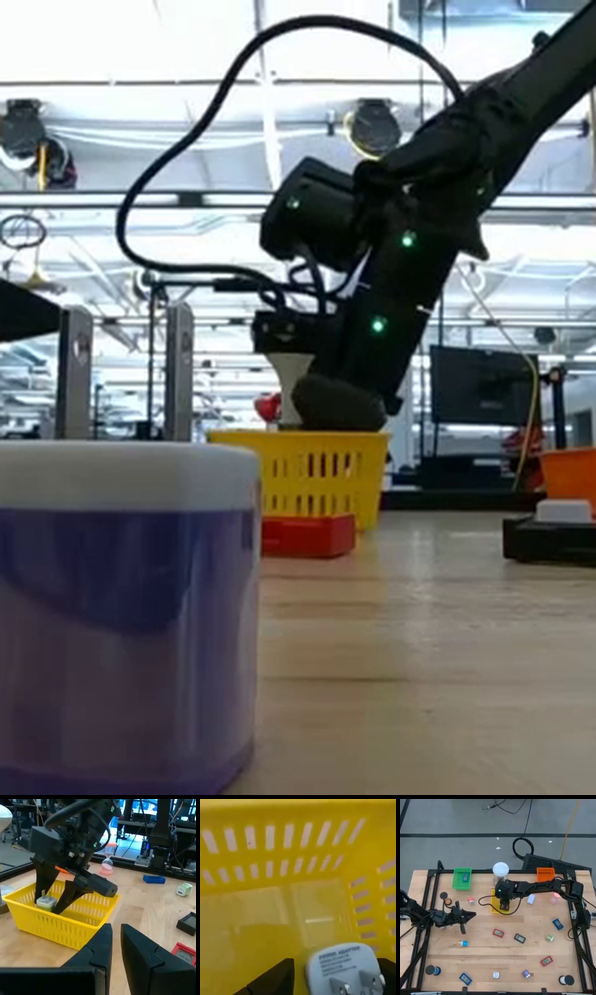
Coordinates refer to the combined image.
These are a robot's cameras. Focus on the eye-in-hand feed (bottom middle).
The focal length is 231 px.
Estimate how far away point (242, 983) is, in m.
0.108
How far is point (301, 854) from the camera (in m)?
0.095
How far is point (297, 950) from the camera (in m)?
0.114
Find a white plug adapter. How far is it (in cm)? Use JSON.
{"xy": [341, 979], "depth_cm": 8.0}
